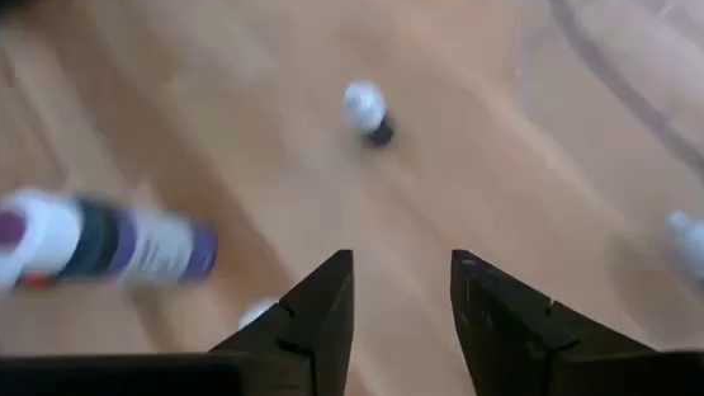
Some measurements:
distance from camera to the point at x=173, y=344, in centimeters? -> 22.7 cm
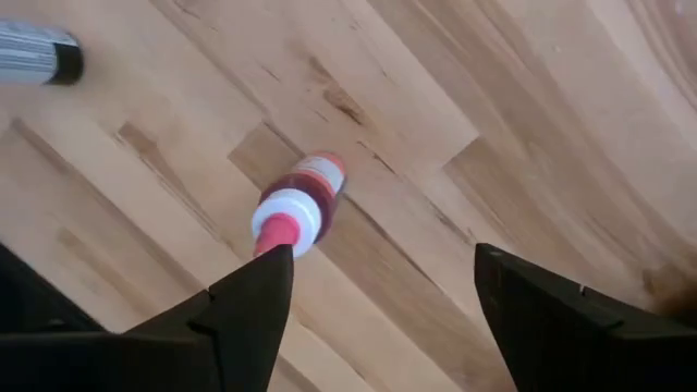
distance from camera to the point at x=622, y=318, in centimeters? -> 6.1 cm
